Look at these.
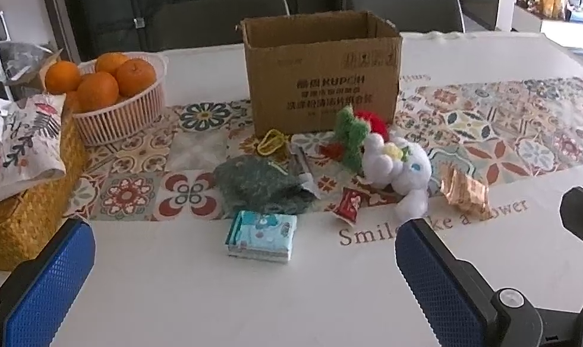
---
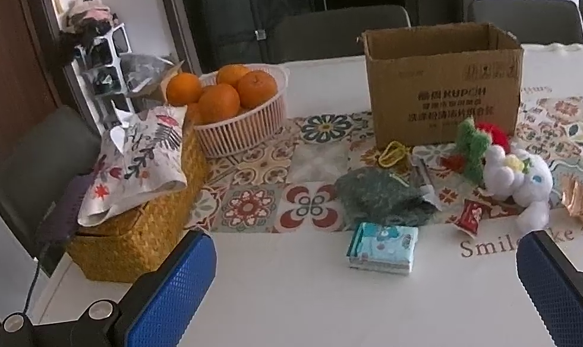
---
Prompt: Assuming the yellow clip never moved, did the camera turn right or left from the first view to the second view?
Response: left

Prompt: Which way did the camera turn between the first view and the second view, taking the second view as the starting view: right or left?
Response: right

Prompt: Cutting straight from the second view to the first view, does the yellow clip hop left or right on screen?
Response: left

